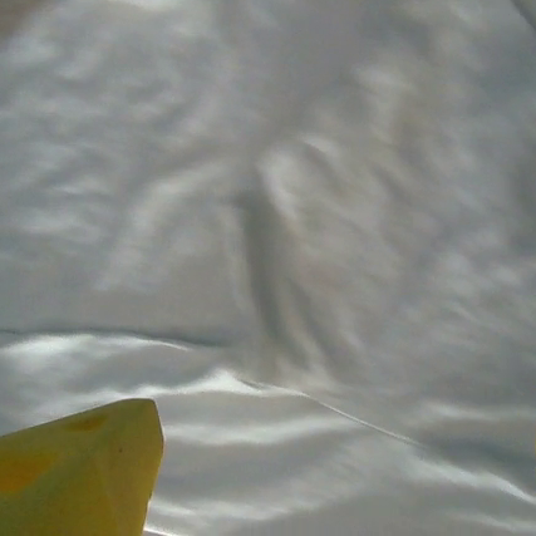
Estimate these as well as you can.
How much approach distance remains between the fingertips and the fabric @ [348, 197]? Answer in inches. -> 5.5 inches
